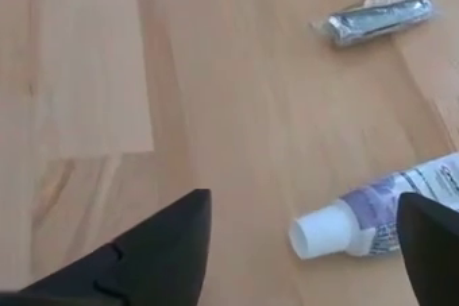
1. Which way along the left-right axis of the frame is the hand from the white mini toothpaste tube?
Left
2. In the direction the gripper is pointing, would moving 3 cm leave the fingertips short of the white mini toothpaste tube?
Yes
